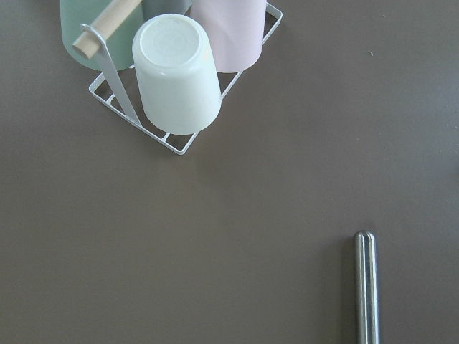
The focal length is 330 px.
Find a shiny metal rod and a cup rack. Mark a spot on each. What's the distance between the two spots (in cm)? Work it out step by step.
Shiny metal rod: pixel (363, 239), depth: about 37.9 cm
Cup rack: pixel (105, 94), depth: about 40.0 cm
Offset in the image plane: about 34.6 cm
Depth offset = 40.0 - 37.9 = 2.1 cm
Distance = sqrt(offset in the image plane^2 + depth offset^2) = sqrt(34.6^2 + 2.1^2) = 34.7 cm
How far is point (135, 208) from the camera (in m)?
0.377
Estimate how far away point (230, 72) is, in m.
0.322
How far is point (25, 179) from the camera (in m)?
0.372
